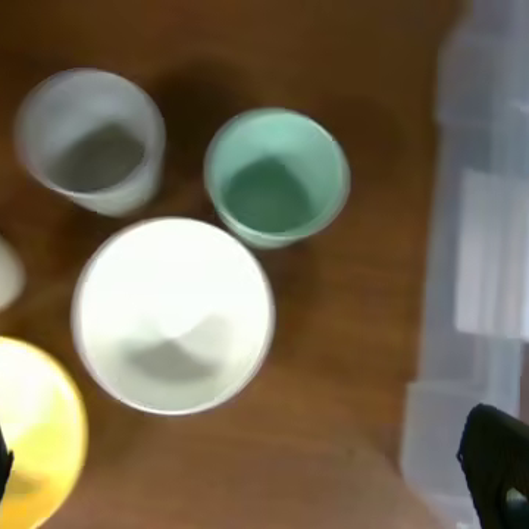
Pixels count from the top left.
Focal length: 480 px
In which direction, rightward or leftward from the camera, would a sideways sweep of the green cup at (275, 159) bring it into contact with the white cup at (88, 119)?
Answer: Leftward
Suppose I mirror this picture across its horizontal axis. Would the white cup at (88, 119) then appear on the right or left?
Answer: Left
